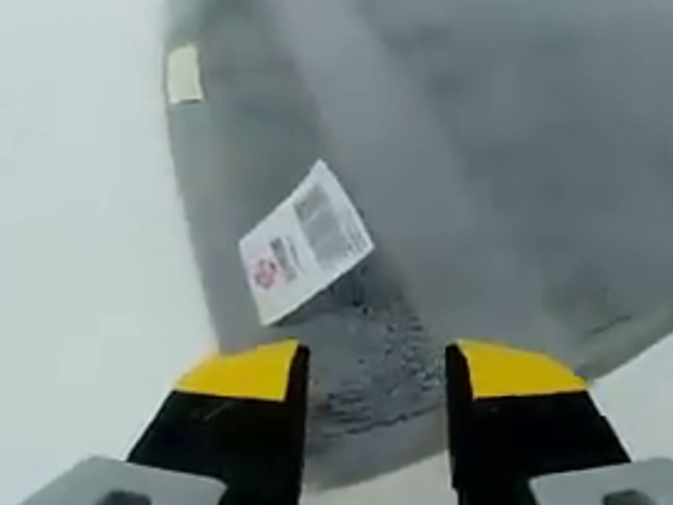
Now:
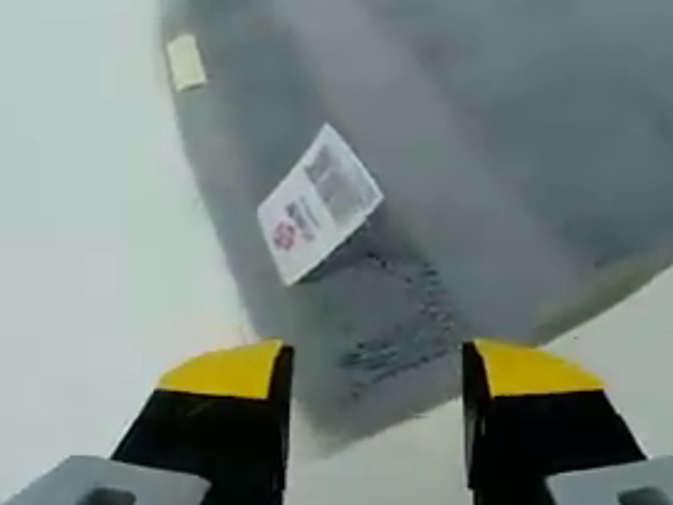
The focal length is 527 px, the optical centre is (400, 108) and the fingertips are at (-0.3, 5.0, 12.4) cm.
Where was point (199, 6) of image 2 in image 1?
[205, 18]
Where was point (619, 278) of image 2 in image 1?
[616, 343]
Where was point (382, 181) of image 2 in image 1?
[371, 228]
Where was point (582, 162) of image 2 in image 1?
[585, 218]
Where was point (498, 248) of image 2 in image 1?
[490, 303]
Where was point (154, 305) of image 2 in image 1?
[126, 328]
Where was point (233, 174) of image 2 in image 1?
[220, 200]
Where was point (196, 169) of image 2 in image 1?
[183, 190]
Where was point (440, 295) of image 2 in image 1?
[423, 352]
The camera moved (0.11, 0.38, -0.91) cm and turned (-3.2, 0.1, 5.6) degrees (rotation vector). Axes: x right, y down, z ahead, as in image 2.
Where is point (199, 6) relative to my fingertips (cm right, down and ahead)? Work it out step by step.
In image 1: (205, 18)
Lens distortion: too large to triangulate
Depth ≈ 29.1 cm
Right of the camera ≈ -11.8 cm
Down from the camera ≈ -6.1 cm
From the fingertips = (right, down, depth) − fingertips = (-11.8, -6.1, 29.1) − (-0.3, 5.0, 12.4) = (-11.5, -11.1, 16.7) cm
Would closing now pinch that exact spot? no
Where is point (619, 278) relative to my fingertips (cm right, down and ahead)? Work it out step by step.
In image 1: (616, 343)
Lens distortion: too large to triangulate
Depth ≈ 16.4 cm
Right of the camera ≈ 7.6 cm
Down from the camera ≈ 5.9 cm
From the fingertips = (right, down, depth) − fingertips = (7.6, 5.9, 16.4) − (-0.3, 5.0, 12.4) = (7.9, 0.9, 4.0) cm
Would closing now pinch that exact spot? no
